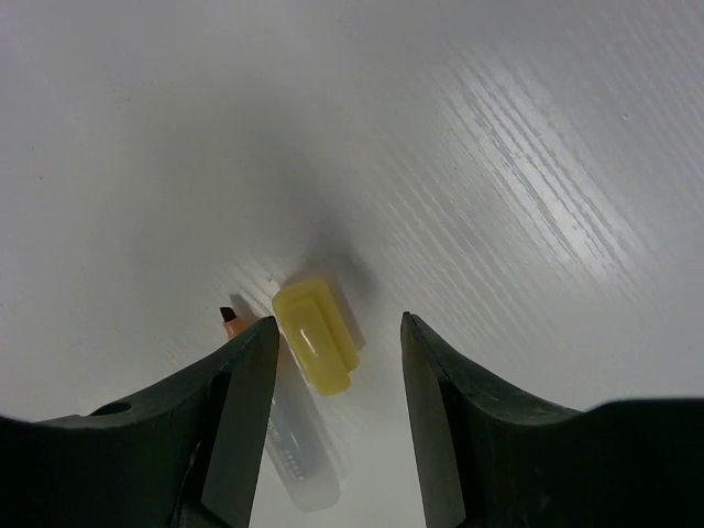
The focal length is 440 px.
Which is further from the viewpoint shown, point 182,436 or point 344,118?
point 344,118

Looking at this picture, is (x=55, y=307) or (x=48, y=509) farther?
(x=55, y=307)

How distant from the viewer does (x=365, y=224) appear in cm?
16.7

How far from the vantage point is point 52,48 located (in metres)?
0.155

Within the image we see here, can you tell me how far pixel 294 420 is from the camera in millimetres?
186

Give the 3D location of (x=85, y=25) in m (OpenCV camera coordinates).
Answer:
(-0.095, -0.085, 0.151)

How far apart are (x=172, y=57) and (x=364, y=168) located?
79 millimetres

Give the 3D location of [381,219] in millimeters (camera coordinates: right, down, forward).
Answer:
(10, -18, 166)

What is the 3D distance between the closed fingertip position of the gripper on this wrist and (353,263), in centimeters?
3.1

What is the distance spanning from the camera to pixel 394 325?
0.179 m

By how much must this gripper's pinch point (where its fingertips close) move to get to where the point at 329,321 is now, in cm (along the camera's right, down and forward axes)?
(-0.4, 0.2, 1.9)

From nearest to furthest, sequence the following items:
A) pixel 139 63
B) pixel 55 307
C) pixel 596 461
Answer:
pixel 596 461 → pixel 139 63 → pixel 55 307

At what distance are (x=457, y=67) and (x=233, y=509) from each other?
146 millimetres

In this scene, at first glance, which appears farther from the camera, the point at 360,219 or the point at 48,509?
the point at 360,219

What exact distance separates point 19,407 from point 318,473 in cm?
14.7

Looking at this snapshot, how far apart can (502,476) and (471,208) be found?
120mm

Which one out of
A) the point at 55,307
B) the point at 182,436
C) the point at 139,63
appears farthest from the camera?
the point at 55,307

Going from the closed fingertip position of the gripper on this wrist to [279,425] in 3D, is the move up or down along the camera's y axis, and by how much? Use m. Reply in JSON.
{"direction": "down", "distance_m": 0.048}

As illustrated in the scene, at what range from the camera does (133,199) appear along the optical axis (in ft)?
0.557

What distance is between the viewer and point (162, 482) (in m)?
0.061

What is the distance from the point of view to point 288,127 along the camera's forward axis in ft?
0.517

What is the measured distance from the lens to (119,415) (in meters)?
0.068

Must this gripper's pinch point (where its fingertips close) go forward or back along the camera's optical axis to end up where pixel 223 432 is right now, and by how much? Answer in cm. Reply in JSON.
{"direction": "back", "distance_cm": 6.3}

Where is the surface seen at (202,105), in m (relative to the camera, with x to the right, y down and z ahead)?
(-0.055, -0.059, 0.157)

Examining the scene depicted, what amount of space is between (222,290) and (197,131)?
6.3 cm

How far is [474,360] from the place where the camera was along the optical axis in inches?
7.14
